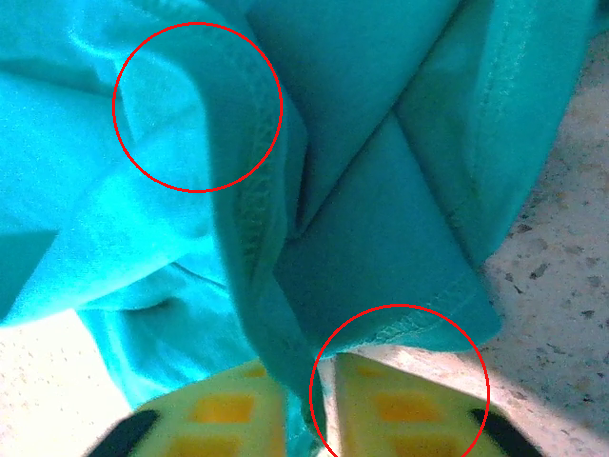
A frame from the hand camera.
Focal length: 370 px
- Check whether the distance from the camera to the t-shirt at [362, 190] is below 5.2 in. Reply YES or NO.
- YES
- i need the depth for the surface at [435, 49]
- 3.3 in
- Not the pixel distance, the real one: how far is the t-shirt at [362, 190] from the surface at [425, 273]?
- 1.0 in
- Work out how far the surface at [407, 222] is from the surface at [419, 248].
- 0.3 in
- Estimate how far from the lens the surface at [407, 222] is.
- 3.6 in
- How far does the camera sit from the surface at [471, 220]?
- 3.5 in
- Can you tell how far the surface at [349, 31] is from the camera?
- 3.4 in
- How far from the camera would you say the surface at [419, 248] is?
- 3.6 in
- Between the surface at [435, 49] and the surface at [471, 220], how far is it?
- 1.6 in
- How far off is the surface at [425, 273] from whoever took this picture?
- 3.6 in
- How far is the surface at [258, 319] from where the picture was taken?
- 3.0 in
